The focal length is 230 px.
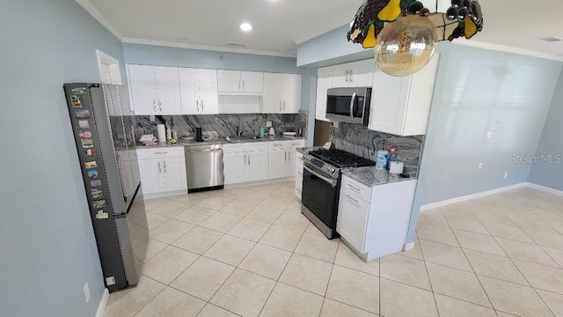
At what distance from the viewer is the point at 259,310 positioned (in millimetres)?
1954

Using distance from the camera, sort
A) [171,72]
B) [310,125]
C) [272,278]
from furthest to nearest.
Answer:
1. [310,125]
2. [171,72]
3. [272,278]

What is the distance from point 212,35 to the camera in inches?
130

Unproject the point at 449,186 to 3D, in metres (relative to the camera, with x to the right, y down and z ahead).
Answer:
(2.76, 0.46, 3.85)

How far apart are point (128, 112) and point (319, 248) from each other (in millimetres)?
2683

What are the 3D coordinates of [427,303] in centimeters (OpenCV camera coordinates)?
(128, 127, 205)

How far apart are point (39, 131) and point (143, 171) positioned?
2.62m

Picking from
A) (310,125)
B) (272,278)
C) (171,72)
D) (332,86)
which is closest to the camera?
(272,278)

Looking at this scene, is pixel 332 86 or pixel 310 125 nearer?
pixel 332 86

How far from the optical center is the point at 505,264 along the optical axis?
2.58m

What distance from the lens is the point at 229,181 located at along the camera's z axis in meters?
4.37

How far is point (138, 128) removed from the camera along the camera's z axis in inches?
162

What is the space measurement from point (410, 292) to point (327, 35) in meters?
2.88

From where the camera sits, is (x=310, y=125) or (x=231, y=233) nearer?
(x=231, y=233)

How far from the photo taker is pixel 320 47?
298 centimetres

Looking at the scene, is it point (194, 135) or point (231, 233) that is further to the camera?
point (194, 135)

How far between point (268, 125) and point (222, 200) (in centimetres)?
189

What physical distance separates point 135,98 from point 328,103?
10.0 ft

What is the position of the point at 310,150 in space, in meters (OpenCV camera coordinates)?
(0.45, -0.13, 3.60)

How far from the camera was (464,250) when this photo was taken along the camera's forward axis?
280 centimetres

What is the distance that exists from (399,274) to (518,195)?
3.87 metres

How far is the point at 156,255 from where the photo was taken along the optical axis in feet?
8.45

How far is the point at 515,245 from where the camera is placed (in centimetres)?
294
